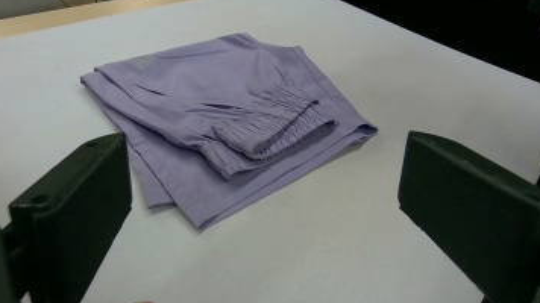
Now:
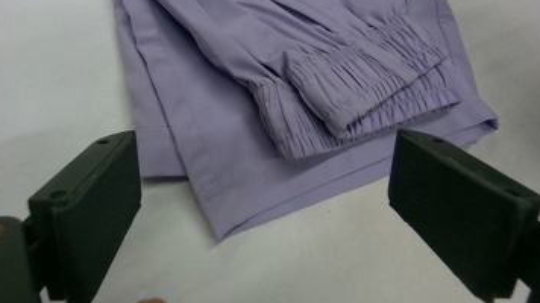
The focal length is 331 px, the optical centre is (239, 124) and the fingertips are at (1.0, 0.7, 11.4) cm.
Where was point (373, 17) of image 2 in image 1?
[265, 93]
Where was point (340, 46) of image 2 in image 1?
[247, 114]
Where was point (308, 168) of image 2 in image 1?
[247, 183]
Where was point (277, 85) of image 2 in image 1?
[212, 143]
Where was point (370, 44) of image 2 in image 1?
[266, 107]
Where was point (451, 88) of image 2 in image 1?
[324, 115]
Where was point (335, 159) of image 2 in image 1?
[263, 174]
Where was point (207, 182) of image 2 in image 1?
[184, 200]
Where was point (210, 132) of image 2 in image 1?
[181, 177]
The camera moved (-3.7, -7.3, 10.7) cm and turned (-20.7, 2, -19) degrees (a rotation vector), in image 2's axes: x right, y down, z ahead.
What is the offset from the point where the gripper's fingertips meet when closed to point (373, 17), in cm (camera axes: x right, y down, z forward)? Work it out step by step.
Match in image 1: (265, 93)
Lens distortion: small
With the camera's turn undone = (265, 93) rotated by (20.7, -2, 19) degrees = (286, -25)
Shift in x = 286 − 373 = -87 px
Pixels from centre = 286 − 239 = 47 px
Depth = (focal length × move right − pixels from centre × move ahead) / shift = (331 × (-3.7) − 47 × 10.7) / (-87) = (-1224.7 − 502.9) / (-87) = -1727.6 / (-87) = 19.9 cm
Right of the camera = (x − centre x) × depth / focal length = (373 − 239) × 19.9 / 331 = 8.1 cm
Down from the camera = (y − centre y) × depth / focal length = (17 − 124) × 19.9 / 331 = -6.4 cm
From the fingertips = (right, down, depth) − fingertips = (8.1, -6.4, 19.9) − (1.0, 0.7, 11.4) = (7.1, -7.1, 8.5) cm
Between the fingers? no
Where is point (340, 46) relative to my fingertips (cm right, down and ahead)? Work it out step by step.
Match in image 1: (247, 114)
Lens distortion: small
With the camera's turn undone = (247, 114) rotated by (20.7, -2, 19) degrees = (260, -9)
Shift in x = 260 − 340 = -80 px
Pixels from centre = 260 − 239 = 21 px
Depth = (focal length × move right − pixels from centre × move ahead) / shift = (331 × (-3.7) − 21 × 10.7) / (-80) = (-1224.7 − 224.7) / (-80) = -1449.4 / (-80) = 18.1 cm
Right of the camera = (x − centre x) × depth / focal length = (340 − 239) × 18.1 / 331 = 5.5 cm
Down from the camera = (y − centre y) × depth / focal length = (46 − 124) × 18.1 / 331 = -4.3 cm
From the fingertips = (right, down, depth) − fingertips = (5.5, -4.3, 18.1) − (1.0, 0.7, 11.4) = (4.5, -5.0, 6.7) cm
Between the fingers? no
